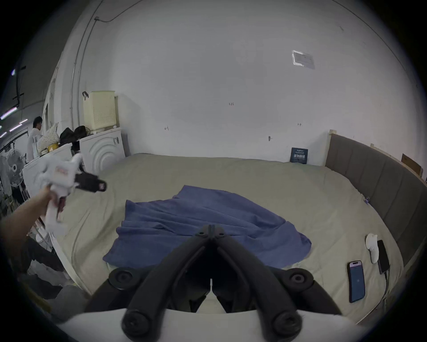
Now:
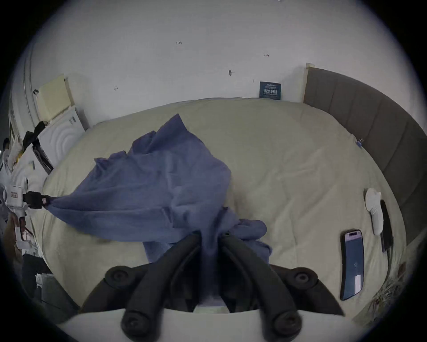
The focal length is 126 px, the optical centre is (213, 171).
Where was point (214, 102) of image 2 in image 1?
[255, 164]
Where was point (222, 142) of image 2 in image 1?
[273, 206]
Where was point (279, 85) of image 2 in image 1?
[306, 150]
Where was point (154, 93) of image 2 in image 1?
[202, 143]
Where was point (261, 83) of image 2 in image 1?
[292, 148]
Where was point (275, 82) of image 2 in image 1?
[303, 148]
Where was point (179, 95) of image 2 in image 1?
[224, 151]
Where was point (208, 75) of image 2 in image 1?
[251, 138]
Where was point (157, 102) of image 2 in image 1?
[203, 152]
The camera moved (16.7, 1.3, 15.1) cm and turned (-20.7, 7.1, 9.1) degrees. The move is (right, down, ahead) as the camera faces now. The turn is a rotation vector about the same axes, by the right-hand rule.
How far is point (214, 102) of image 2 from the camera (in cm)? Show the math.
In image 1: (255, 164)
Lens distortion: too large to triangulate
Depth by eye: about 71.7 cm
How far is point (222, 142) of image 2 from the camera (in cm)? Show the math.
In image 1: (273, 206)
Lens distortion: too large to triangulate
Depth by eye: about 36.6 cm
